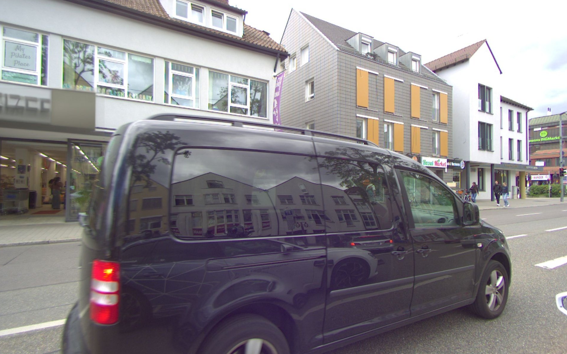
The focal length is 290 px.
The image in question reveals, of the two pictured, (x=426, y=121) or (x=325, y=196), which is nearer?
(x=325, y=196)

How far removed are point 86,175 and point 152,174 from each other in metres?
0.31

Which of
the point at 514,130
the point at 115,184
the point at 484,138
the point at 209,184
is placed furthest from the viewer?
the point at 514,130

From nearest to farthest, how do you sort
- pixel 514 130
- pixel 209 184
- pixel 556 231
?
pixel 209 184, pixel 556 231, pixel 514 130

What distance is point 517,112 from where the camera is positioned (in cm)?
3481

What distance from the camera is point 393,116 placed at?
19.6 metres

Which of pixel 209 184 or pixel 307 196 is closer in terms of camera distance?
pixel 209 184

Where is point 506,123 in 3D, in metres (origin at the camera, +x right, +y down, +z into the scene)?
(25.60, -5.88, 33.52)

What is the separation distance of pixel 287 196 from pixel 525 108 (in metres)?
44.4

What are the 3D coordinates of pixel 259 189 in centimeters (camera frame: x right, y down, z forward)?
(-15, 8, 193)

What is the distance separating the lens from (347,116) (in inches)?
687

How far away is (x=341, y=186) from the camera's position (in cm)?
217

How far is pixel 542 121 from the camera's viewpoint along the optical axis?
6345 cm

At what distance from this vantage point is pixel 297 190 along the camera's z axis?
2642mm

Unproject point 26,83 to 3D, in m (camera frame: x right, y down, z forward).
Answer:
(-8.89, -3.12, 10.26)

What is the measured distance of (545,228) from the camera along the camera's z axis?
906cm

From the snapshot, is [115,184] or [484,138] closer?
[115,184]

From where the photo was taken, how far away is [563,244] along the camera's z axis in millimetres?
6744

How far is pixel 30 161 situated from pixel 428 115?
77.9ft

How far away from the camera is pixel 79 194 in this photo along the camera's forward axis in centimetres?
142

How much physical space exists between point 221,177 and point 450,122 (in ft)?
93.1

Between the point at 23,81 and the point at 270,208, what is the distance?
39.6 feet

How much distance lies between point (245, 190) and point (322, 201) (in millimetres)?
938
